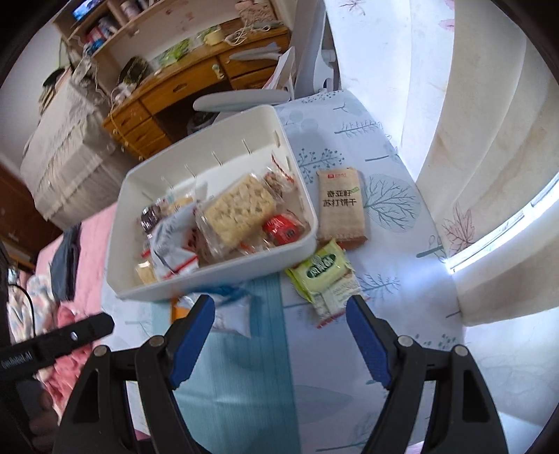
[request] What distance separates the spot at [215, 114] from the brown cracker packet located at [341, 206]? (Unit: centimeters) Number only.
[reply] 138.5
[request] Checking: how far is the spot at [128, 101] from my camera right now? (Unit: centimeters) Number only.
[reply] 77.4
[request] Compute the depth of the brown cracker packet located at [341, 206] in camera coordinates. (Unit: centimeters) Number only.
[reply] 27.2
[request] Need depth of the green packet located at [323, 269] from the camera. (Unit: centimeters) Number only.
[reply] 23.2
